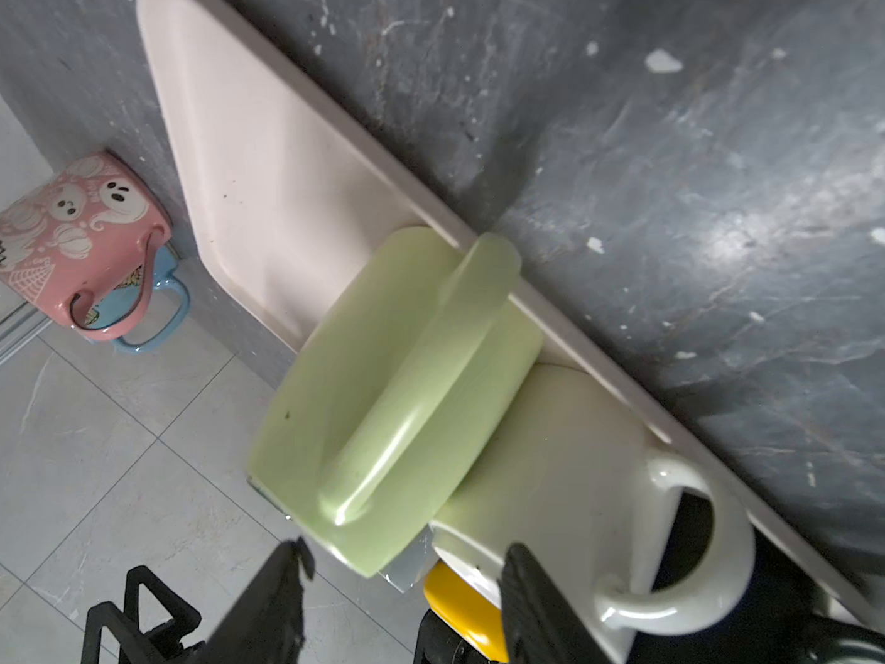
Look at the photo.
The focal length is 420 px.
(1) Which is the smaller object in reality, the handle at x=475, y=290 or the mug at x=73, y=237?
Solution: handle
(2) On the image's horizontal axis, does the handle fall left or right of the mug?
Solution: right
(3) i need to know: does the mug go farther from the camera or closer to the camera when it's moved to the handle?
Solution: closer
